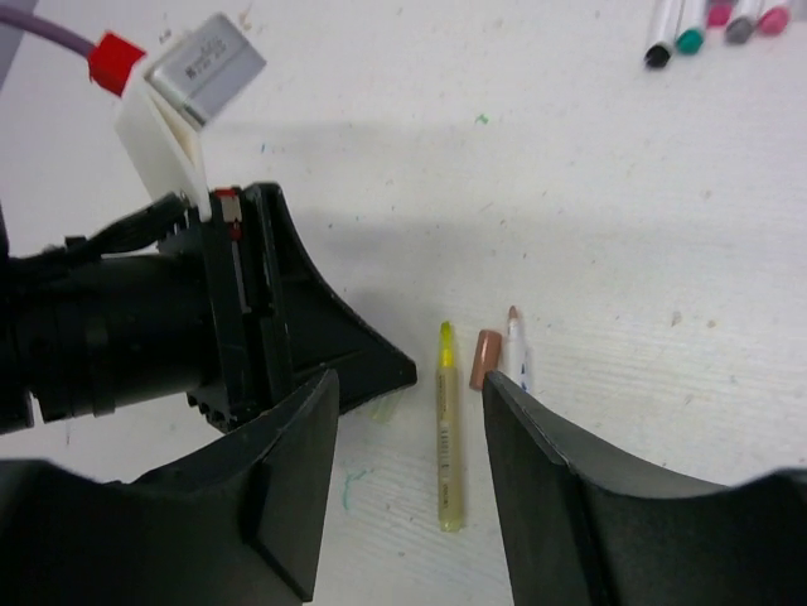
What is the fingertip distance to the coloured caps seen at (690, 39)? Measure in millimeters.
243
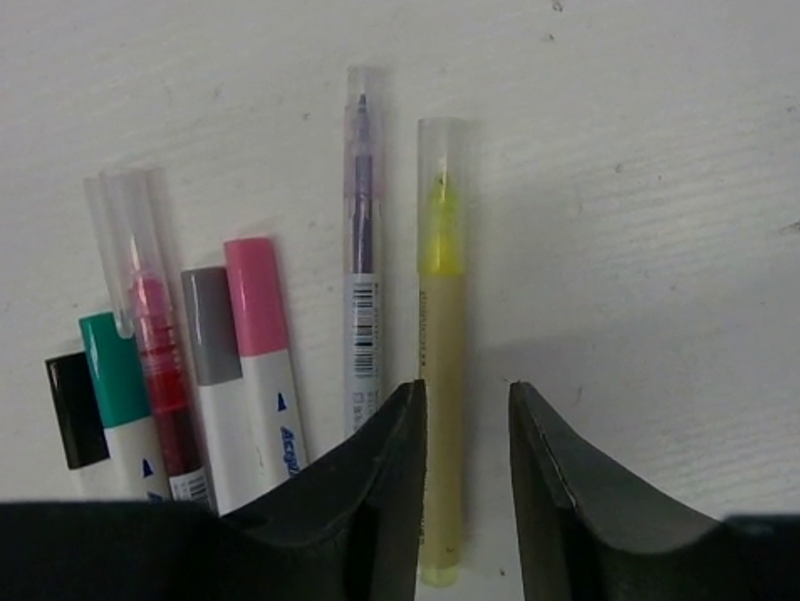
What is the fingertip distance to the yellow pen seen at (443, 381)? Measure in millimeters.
23
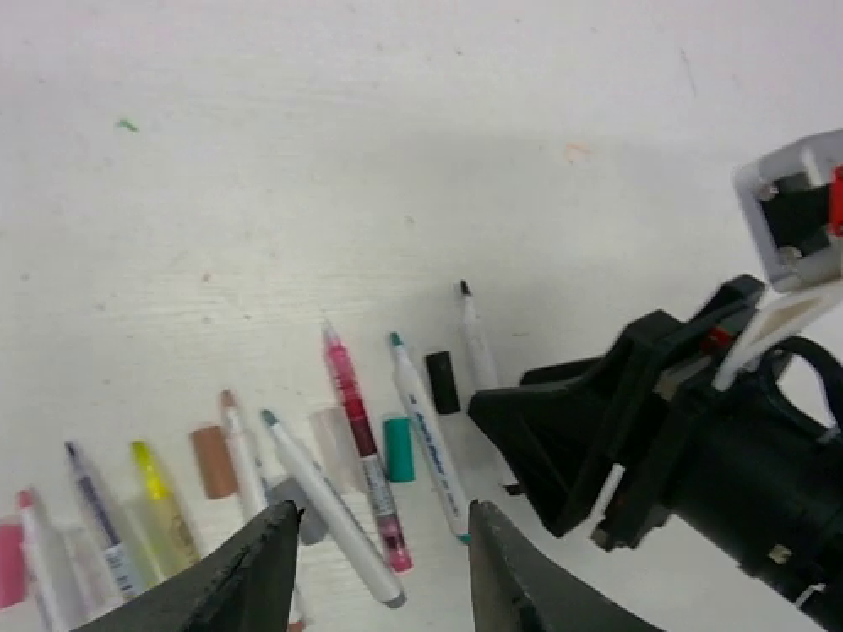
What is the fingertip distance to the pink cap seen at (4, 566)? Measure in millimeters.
191
